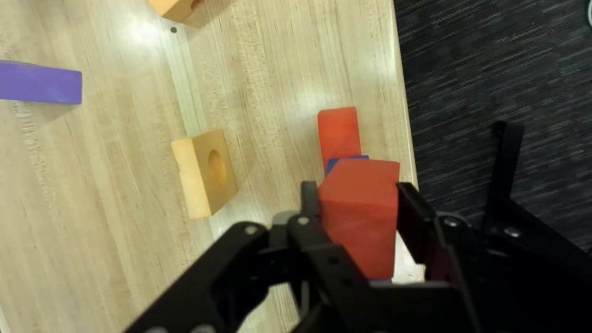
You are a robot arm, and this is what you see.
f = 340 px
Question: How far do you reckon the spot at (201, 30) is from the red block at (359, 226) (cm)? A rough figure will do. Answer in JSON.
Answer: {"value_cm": 29}

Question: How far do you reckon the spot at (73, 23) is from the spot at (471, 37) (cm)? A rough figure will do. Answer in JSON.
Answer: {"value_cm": 123}

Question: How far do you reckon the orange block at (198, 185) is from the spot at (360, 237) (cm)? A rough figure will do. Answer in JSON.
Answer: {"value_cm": 19}

